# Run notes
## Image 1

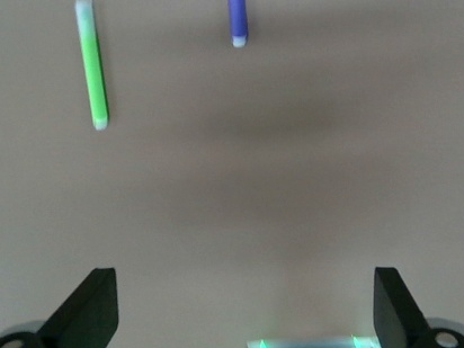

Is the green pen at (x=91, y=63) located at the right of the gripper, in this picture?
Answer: No
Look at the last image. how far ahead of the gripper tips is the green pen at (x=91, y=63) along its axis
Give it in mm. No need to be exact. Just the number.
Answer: 288
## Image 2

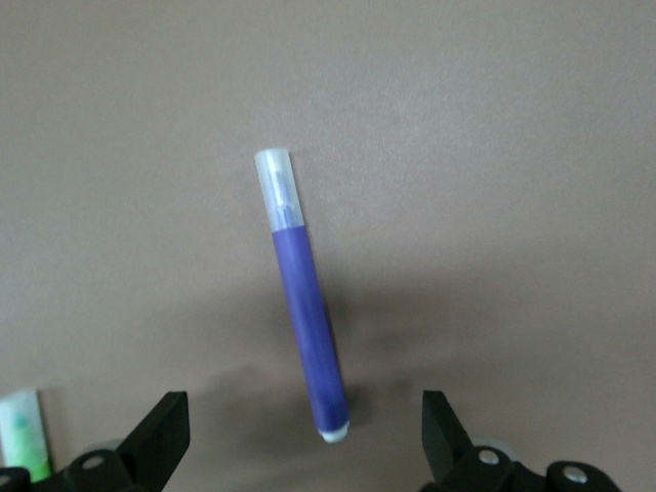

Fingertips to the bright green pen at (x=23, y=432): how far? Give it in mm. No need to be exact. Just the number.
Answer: 139
